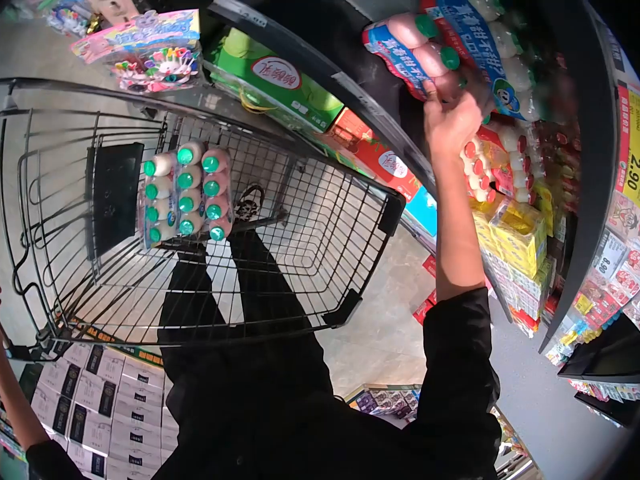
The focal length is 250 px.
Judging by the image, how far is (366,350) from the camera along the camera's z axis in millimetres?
1848

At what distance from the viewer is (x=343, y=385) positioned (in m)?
1.914

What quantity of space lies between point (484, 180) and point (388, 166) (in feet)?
1.015

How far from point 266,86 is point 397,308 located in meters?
1.692

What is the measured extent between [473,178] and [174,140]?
71.9 centimetres

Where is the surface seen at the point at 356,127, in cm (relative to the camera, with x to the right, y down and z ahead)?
(9.8, -28.5, 57.5)

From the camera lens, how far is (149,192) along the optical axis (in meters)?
0.431

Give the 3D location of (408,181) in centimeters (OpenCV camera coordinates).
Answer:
(27.1, -17.8, 70.2)

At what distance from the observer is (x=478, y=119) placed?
243 mm

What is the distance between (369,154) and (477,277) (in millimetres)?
451

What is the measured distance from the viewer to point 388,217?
455 mm

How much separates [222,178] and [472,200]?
549 millimetres

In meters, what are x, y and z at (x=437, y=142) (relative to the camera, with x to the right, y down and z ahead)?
(0.155, -0.127, 0.277)

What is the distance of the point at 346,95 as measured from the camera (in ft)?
1.105

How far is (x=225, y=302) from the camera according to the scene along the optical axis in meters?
1.037

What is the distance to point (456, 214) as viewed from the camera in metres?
0.275

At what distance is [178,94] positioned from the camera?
72.0cm
